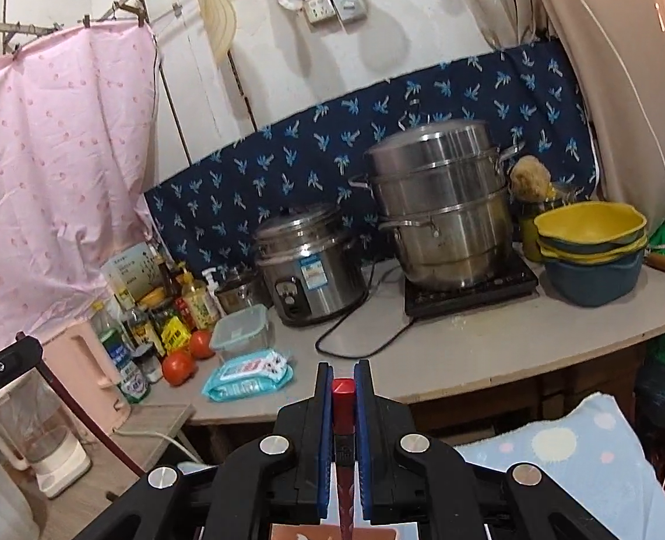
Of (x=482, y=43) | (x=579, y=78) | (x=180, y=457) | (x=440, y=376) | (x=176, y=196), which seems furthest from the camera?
(x=176, y=196)

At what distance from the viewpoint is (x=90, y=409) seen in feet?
1.928

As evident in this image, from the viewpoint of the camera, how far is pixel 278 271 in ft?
2.763

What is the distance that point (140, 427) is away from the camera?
1.985ft

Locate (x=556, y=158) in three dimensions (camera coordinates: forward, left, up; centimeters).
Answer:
(79.0, -58.6, 30.3)

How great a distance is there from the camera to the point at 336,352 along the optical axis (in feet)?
2.368

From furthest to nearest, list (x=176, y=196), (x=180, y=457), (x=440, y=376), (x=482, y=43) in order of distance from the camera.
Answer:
(x=176, y=196) > (x=482, y=43) > (x=180, y=457) > (x=440, y=376)

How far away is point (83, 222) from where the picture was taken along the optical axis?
912 millimetres

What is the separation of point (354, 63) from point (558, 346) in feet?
3.187

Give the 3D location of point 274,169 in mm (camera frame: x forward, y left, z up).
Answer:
(1051, 176, 304)

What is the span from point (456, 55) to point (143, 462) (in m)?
1.305

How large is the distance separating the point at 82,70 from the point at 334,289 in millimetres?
1065

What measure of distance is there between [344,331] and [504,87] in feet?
2.596

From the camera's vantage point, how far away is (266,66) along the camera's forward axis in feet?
3.437

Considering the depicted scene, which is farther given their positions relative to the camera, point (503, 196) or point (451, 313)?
point (451, 313)

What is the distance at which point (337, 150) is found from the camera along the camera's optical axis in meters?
0.993

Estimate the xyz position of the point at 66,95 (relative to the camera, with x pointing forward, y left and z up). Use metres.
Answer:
(0.797, 0.828, 0.552)

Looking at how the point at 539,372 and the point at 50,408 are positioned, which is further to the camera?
the point at 50,408

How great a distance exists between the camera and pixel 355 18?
3.108 ft

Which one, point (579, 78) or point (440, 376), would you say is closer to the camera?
point (440, 376)

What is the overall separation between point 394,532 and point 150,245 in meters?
1.271

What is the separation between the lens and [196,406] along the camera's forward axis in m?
0.687

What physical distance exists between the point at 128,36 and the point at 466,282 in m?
1.342
